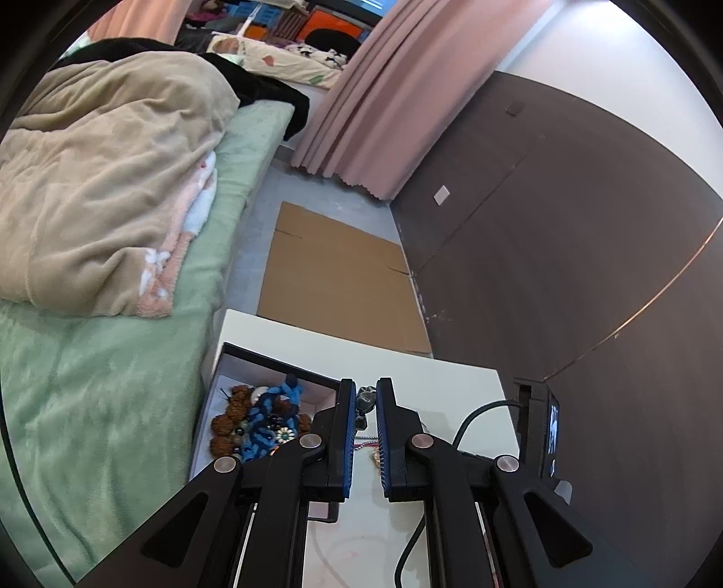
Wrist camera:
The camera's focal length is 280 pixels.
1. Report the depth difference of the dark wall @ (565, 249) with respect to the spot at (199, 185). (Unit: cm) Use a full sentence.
The distance from the camera to the dark wall @ (565, 249) minus the distance to the spot at (199, 185) comes out to 34.1 centimeters.
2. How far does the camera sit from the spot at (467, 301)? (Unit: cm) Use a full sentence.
From the lens, the spot at (467, 301) is about 100.1 centimeters away.
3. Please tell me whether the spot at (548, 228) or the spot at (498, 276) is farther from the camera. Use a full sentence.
Given the spot at (548, 228) and the spot at (498, 276), the farther one from the lens is the spot at (498, 276).
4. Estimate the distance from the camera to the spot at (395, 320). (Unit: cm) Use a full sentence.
The distance between the camera and the spot at (395, 320) comes out to 110.3 centimeters.
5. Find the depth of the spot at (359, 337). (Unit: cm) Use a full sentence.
In camera coordinates, the spot at (359, 337) has a depth of 96.2 centimeters.
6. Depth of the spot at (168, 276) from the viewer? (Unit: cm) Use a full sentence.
Seen from the camera, the spot at (168, 276) lies at a depth of 24.4 centimeters.
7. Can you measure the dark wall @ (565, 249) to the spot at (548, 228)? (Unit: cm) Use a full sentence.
The straight-line distance between the dark wall @ (565, 249) and the spot at (548, 228) is 10.4 centimeters.
